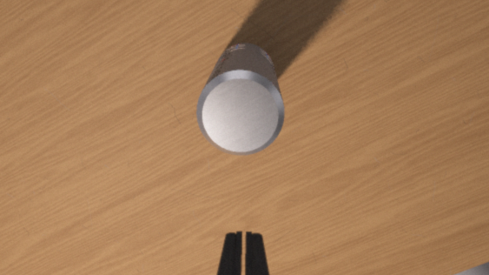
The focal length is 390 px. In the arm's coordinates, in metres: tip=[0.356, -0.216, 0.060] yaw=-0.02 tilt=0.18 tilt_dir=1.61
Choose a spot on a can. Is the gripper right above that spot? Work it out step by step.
Can: at (241, 102)
Where the gripper would land: (248, 124)
Offset right in the picture ≈ -0.003 m
Offset up in the picture ≈ 0.013 m
Picture right, in the arm's axes = (cos(yaw), sin(yaw)) = (cos(-0.02), sin(-0.02)) = (1.000, -0.020)
Picture up, in the arm's axes = (-sin(yaw), cos(yaw)) = (0.020, 1.000)
Move = offset right × picture right + offset up × picture up = -0.003 × (1.000, -0.020) + 0.013 × (0.020, 1.000) = (-0.003, 0.013) m
New position = tip + move = (0.356, -0.216) + (-0.003, 0.013) = (0.353, -0.203) m
Distance to move = √((-0.003)² + 0.013²) = 0.013 m
Lined up (within 0.02 m)? 0.013 < 0.02, so yes
